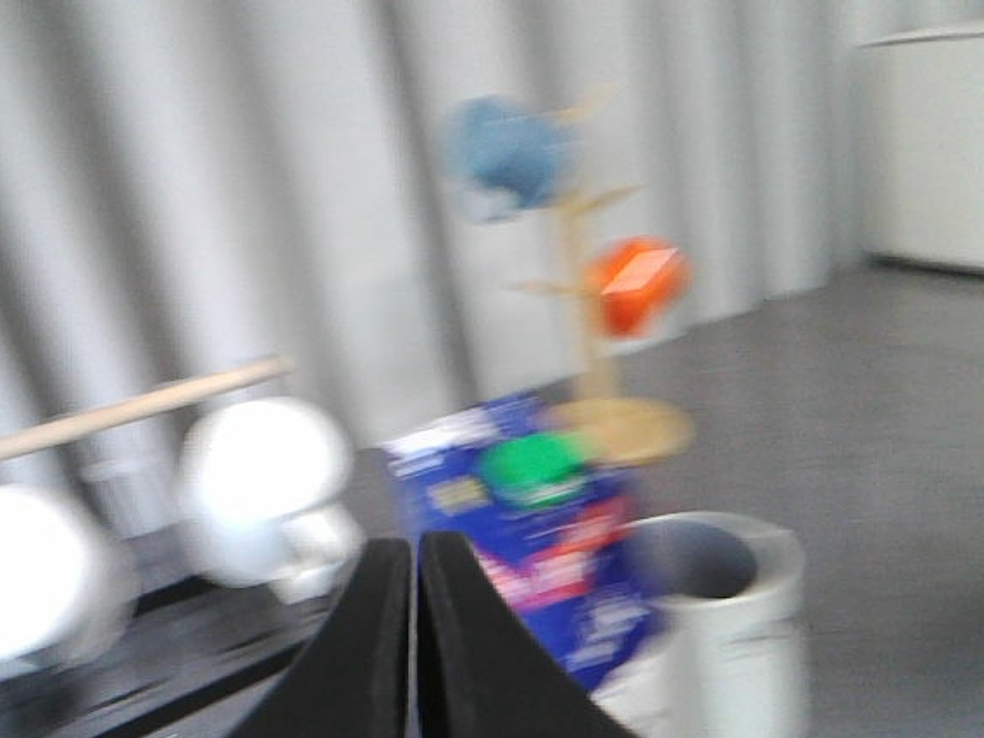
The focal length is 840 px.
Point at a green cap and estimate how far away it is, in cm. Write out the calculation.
Pixel: (533, 469)
Edge pixels: (479, 470), (579, 470)
Size in pixels = 579 - 479 = 100 px
Physical size ≈ 3.6 cm
Depth = focal length × physical size / size in pixels = 840 × 3.6 / 100 = 30.2 cm
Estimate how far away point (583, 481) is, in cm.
30.9
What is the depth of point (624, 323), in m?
0.728
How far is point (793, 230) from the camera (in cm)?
102.1
